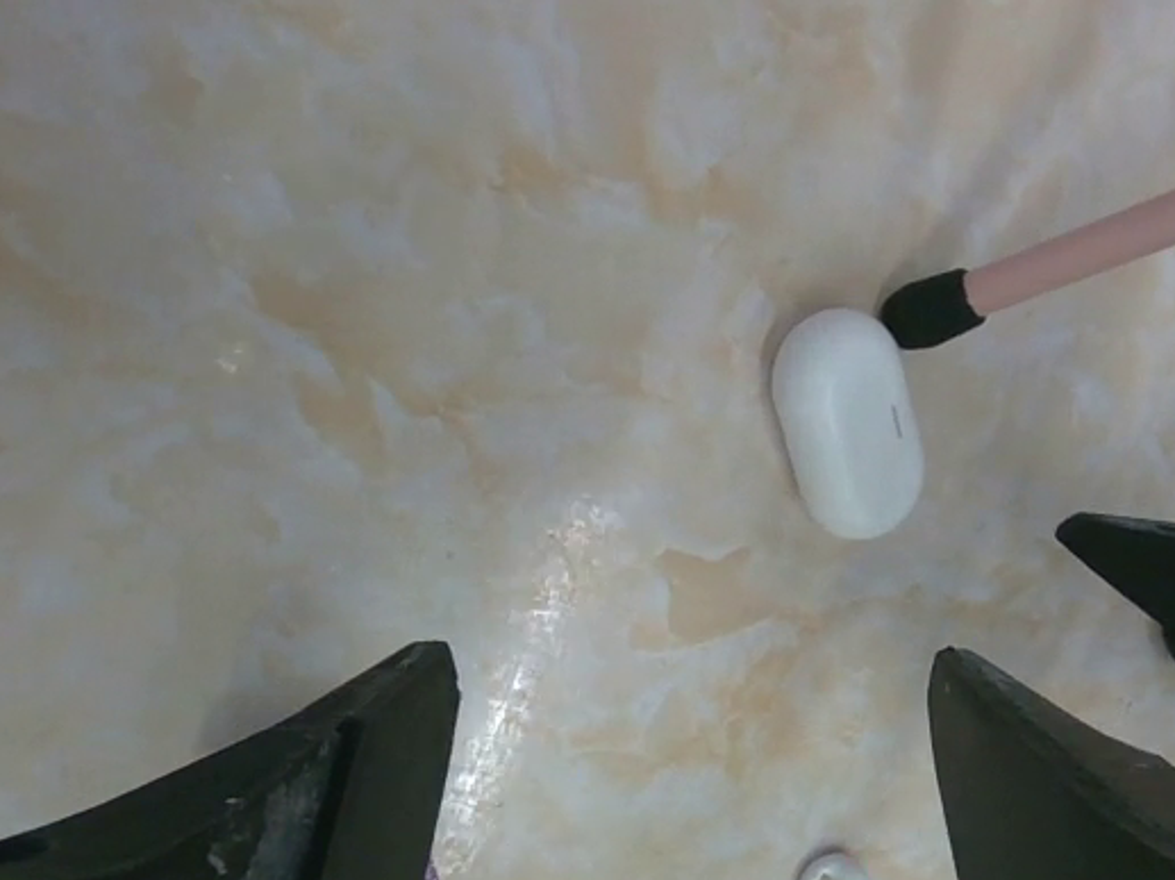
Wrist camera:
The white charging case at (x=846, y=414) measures 3.6 cm across.
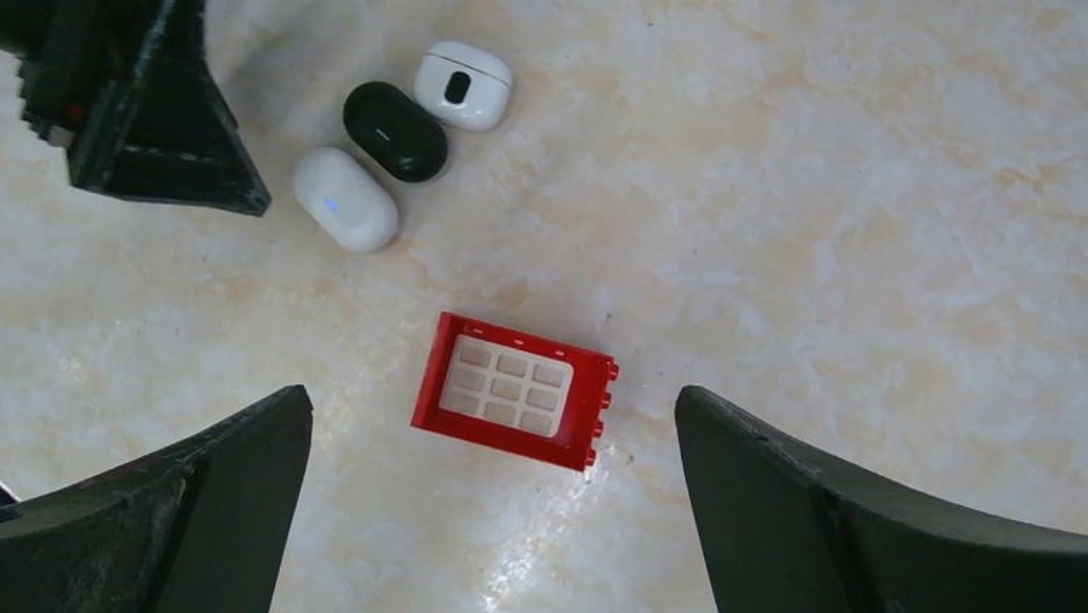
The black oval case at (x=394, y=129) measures 3.9 cm across.
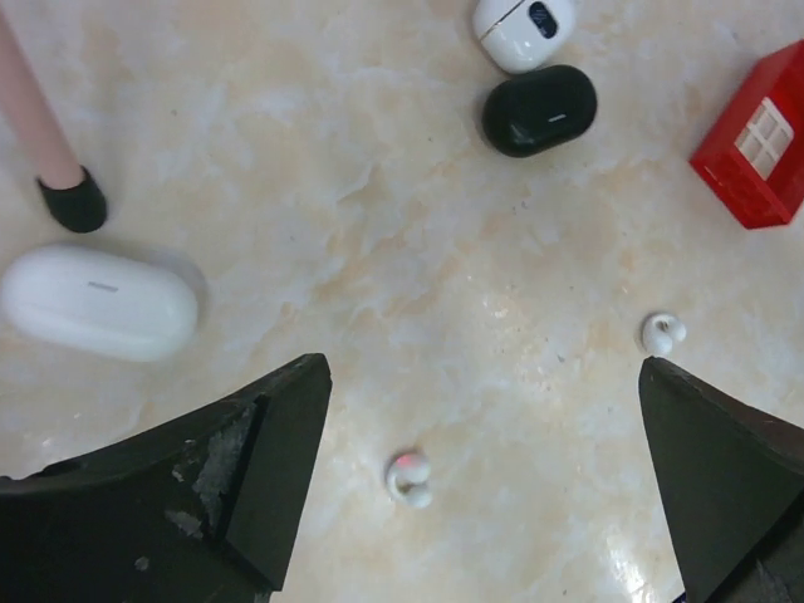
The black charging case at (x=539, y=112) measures 3.9 cm across.
